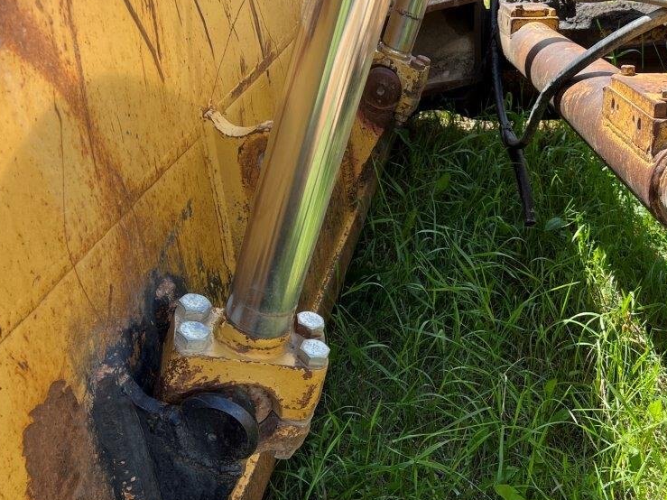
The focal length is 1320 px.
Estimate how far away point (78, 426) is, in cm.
167.1
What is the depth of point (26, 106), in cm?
155.4
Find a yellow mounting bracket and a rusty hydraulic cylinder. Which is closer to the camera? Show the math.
Yellow mounting bracket: pixel (248, 369), depth: about 176.8 cm
Rusty hydraulic cylinder: pixel (578, 98), depth: about 275.5 cm
Depths: 176.8 < 275.5
Closer: yellow mounting bracket
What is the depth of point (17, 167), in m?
1.54
